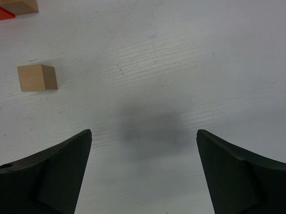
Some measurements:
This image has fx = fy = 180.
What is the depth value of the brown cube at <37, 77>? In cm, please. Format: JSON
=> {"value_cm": 16.7}
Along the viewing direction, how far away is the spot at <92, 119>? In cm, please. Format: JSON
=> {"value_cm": 19.5}
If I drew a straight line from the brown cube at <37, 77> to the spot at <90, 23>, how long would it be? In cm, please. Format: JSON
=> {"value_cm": 7.7}
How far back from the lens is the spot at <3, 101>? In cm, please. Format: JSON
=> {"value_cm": 19.6}
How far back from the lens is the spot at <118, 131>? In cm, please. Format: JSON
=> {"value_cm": 19.5}
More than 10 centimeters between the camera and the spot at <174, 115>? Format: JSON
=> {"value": true}
